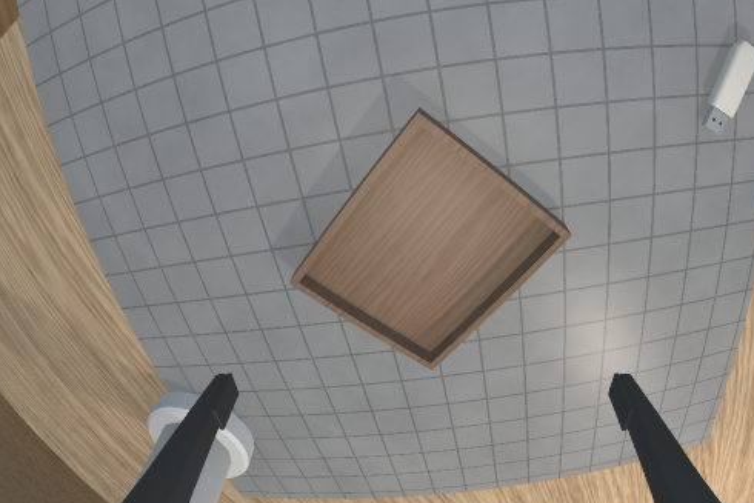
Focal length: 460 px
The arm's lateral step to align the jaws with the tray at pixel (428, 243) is 1 mm to the right.
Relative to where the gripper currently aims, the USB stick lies 158 mm to the right and 74 mm up.
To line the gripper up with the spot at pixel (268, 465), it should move 135 mm to the left and 235 mm down.
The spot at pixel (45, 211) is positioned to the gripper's left.
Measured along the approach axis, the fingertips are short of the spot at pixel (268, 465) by 127 mm.
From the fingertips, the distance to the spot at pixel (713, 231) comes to 217 mm.
